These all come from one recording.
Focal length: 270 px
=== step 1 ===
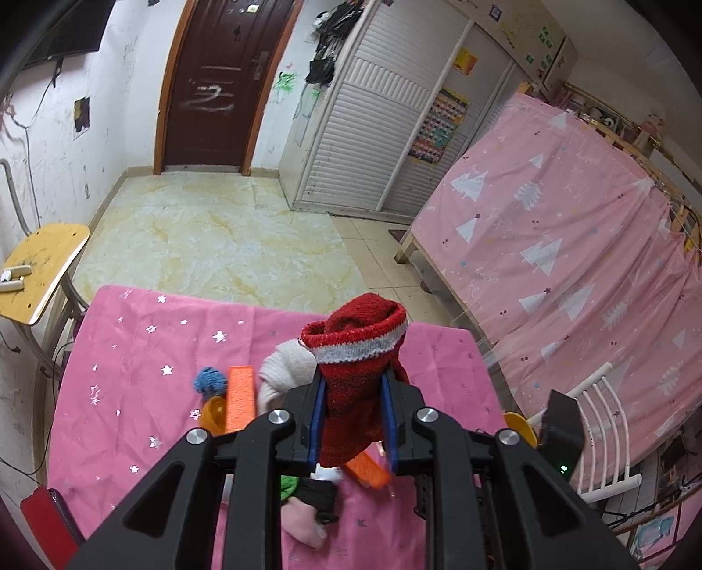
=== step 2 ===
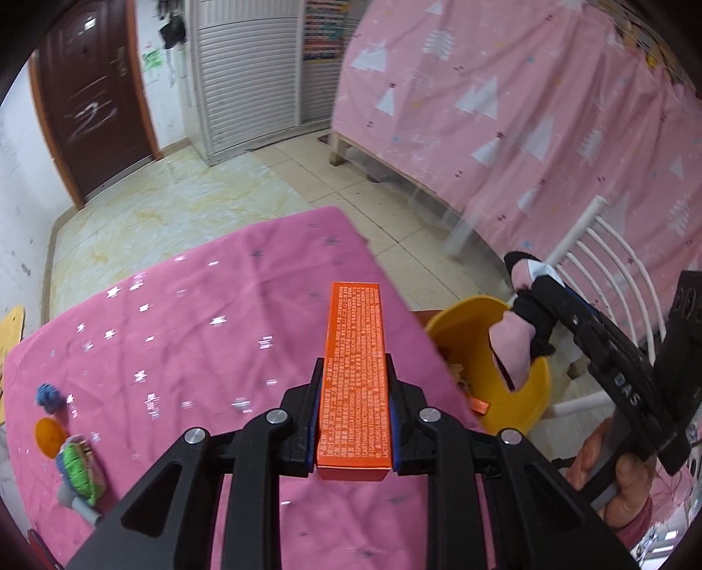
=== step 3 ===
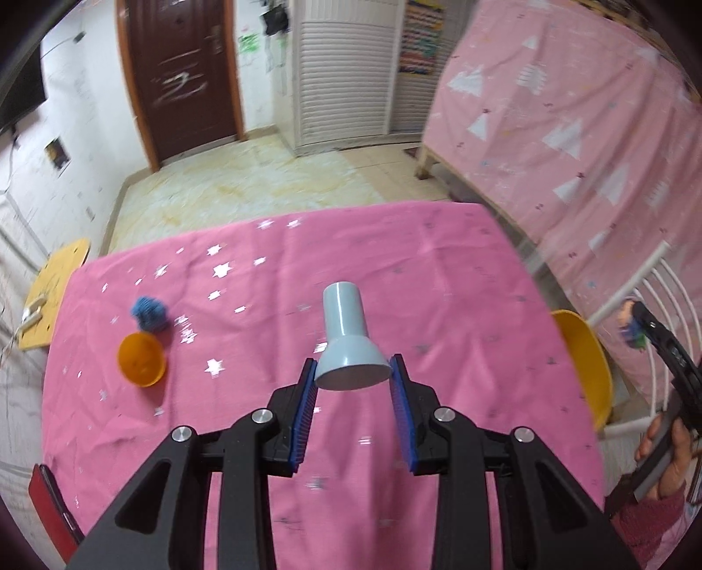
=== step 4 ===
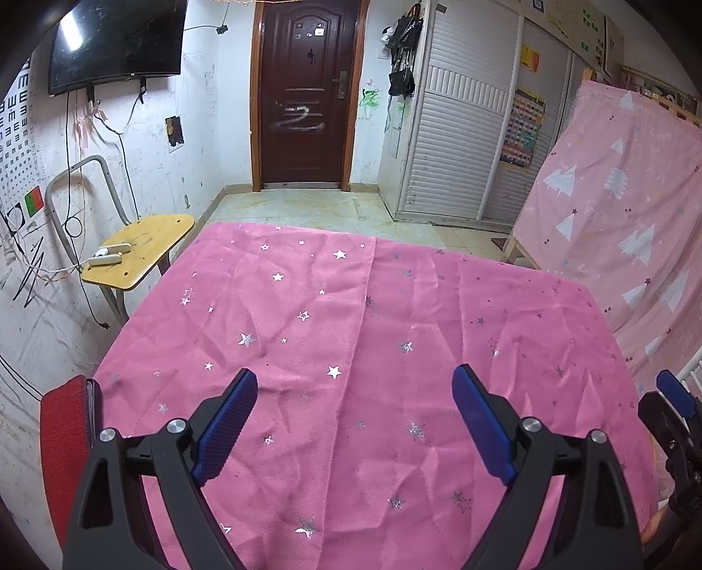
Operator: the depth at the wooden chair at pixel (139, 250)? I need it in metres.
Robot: Approx. 0.60 meters
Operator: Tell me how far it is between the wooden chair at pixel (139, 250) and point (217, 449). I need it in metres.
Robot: Approx. 0.81 meters
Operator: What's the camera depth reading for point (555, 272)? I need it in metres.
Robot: Approx. 1.20 meters
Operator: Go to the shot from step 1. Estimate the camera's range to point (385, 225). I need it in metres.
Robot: Approx. 2.28 meters
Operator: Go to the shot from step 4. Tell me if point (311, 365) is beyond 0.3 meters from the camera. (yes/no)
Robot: No
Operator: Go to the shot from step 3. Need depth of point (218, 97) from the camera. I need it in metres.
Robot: Approx. 1.51 meters
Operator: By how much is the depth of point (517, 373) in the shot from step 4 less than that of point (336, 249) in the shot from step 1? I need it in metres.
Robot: 1.59 meters
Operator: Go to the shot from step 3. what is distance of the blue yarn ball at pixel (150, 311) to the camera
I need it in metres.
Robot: Approx. 0.17 meters
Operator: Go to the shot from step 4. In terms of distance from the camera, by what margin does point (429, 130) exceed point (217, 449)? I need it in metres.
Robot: Approx. 1.44 meters
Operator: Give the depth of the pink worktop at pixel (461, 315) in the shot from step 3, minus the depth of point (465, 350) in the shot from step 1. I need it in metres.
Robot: -0.18 meters
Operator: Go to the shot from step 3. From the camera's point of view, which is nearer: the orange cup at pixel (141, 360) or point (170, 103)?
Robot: The orange cup at pixel (141, 360)
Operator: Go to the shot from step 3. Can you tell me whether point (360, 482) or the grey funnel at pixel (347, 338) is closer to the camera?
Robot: The grey funnel at pixel (347, 338)
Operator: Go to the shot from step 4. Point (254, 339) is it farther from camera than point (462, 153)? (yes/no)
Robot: No
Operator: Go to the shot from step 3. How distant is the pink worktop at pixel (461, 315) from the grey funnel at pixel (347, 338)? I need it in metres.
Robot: Approx. 0.15 meters
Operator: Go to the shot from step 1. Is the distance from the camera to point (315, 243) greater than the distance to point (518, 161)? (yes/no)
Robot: Yes
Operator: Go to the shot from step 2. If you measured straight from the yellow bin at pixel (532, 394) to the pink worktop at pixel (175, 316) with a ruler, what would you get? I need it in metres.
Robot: Approx. 0.50 meters
